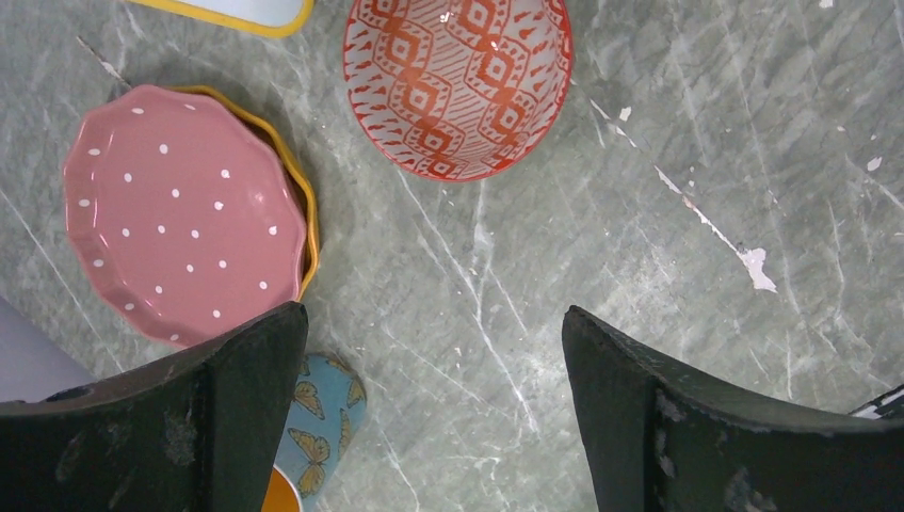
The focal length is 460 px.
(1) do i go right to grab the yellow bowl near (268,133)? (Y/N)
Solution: N
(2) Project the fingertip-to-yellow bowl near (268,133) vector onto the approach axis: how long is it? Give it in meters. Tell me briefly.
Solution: Estimated 0.185 metres.
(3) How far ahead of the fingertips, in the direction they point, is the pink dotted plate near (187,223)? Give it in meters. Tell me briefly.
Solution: Approx. 0.154 metres.
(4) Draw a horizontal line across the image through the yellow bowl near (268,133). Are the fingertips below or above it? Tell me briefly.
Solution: In the image, the fingertips are below the yellow bowl near (268,133).
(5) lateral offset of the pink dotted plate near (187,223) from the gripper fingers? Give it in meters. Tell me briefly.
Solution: Best guess: 0.193 metres left.
